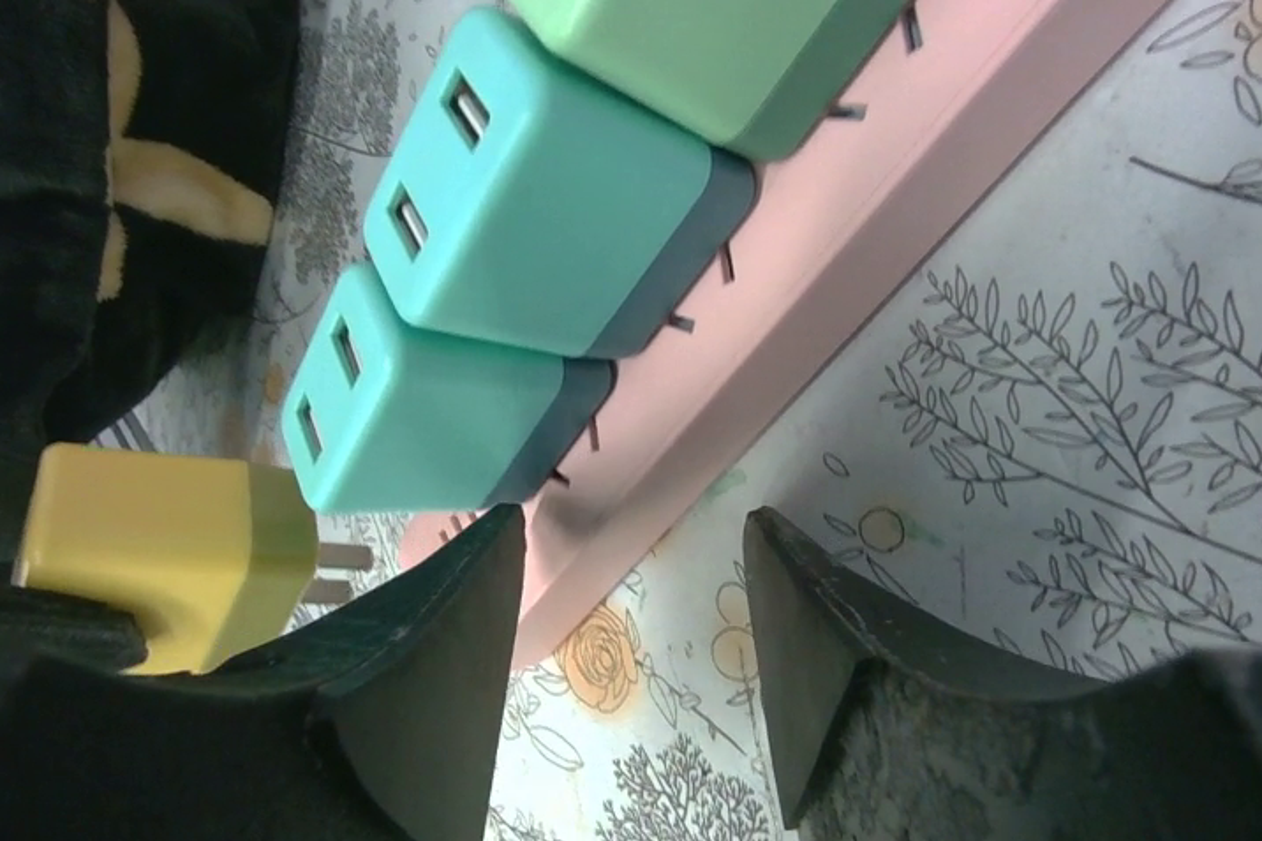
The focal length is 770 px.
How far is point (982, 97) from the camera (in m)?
0.101
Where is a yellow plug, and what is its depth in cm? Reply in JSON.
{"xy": [171, 536], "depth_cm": 12.8}
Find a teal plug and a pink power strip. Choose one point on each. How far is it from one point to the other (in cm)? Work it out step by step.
Teal plug: at (556, 212), depth ≈ 10.1 cm
Pink power strip: at (959, 96), depth ≈ 10.0 cm
Difference across the image ≈ 5.6 cm
Depth difference = 10.1 - 10.0 = 0.1 cm
Straight-line distance = √(difference across the image² + depth difference²) = √(5.6² + 0.1²) = 5.6 cm
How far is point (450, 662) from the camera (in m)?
0.092
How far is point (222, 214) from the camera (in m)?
0.310
